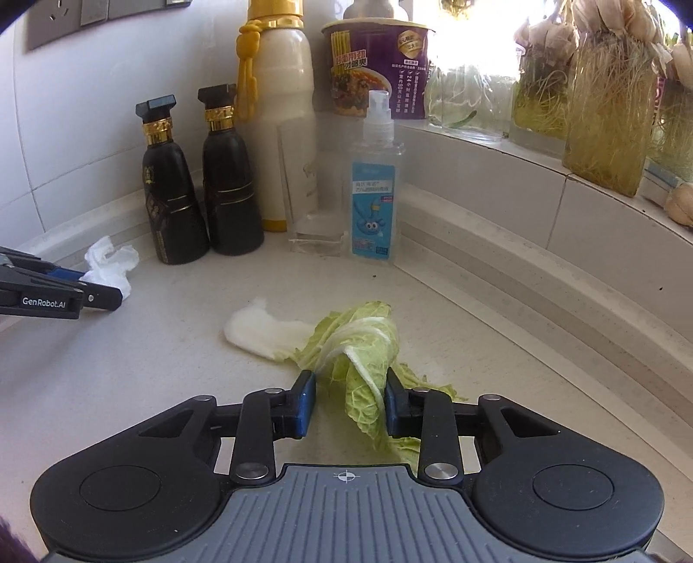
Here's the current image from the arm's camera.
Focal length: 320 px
In this picture, how far from the camera is point x=574, y=150? Roughly is fine. Write numbers in words. Answer: one hundred fifty-seven millimetres
Which has the larger depth value, point x=288, y=56 or point x=509, y=166? Answer: point x=288, y=56
From the camera, how far is point x=199, y=319? Roughly is fine. Write numbers in words. Answer: two hundred nine millimetres
For this image, determine the depth of point x=543, y=338. Roughly is fine. Write numbers in words. Answer: one hundred eighty-eight millimetres
